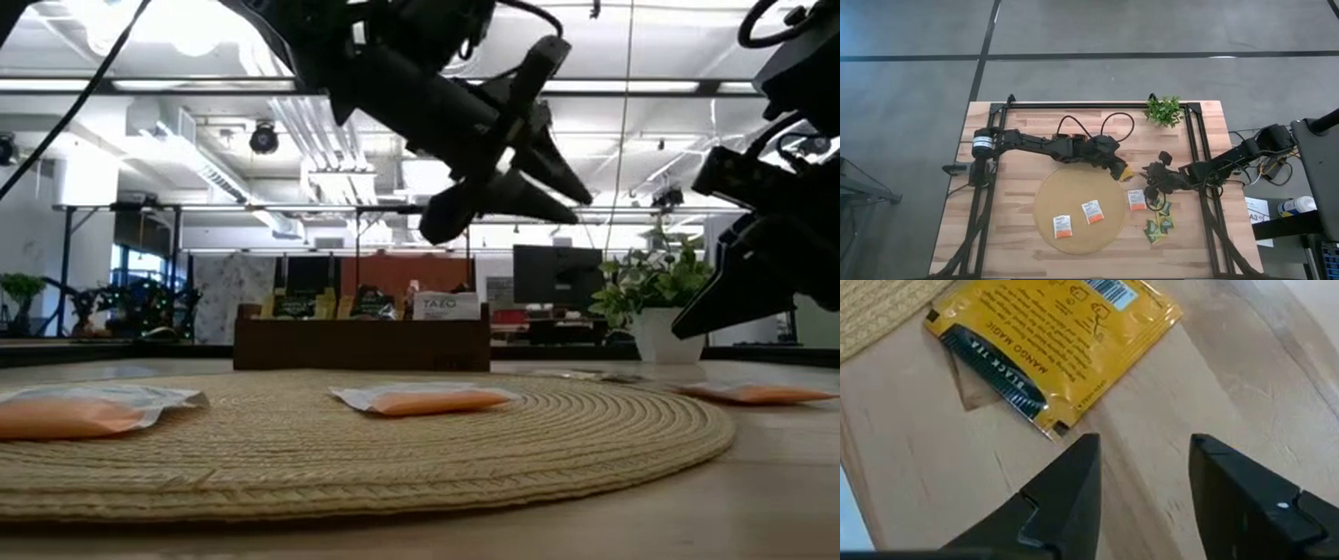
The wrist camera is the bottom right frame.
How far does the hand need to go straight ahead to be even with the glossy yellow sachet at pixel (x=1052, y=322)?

~0.063 m.

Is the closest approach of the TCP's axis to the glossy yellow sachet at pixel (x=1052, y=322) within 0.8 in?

Nope.

